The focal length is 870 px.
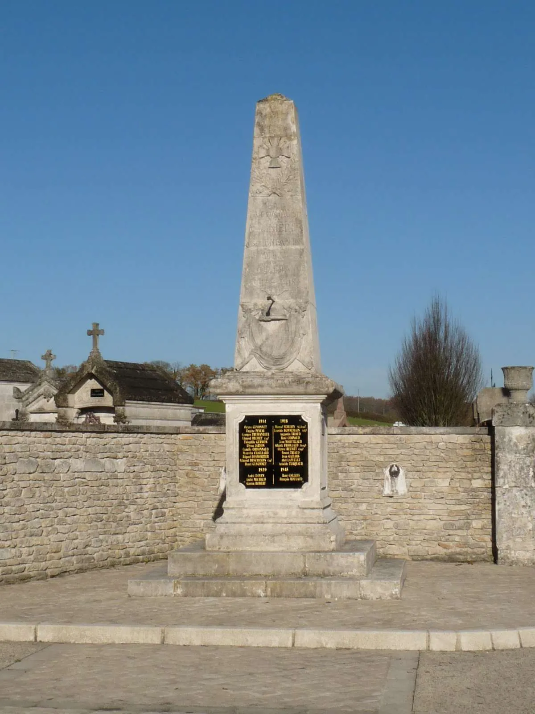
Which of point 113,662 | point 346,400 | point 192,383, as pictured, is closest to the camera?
point 113,662

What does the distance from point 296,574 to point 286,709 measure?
4006 millimetres

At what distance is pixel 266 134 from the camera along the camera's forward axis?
10.9m

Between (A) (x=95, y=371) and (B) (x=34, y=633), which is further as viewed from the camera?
(A) (x=95, y=371)

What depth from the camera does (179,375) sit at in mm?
43438

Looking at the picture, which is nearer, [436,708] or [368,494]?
[436,708]

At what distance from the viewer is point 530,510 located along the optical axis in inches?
547

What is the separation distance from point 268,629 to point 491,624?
2061 mm

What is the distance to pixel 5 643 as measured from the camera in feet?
26.3

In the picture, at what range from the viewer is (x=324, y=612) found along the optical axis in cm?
869

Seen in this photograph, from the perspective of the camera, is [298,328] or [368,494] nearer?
[298,328]

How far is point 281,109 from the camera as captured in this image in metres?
10.9

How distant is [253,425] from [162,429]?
496cm

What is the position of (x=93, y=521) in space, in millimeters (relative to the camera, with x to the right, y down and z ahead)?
(-2691, 2539, 13500)

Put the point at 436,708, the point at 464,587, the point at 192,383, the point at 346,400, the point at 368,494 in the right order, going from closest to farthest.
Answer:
the point at 436,708 → the point at 464,587 → the point at 368,494 → the point at 192,383 → the point at 346,400

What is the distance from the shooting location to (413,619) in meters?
8.29

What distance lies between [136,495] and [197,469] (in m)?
1.29

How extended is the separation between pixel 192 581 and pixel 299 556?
1.22 metres

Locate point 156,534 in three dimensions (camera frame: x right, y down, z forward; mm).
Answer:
(-1873, 2996, 14766)

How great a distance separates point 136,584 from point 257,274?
3895mm

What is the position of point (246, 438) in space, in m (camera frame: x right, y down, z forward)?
(-0.25, 0.97, 10.40)

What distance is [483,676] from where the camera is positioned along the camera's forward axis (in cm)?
664

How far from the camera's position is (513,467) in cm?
1405
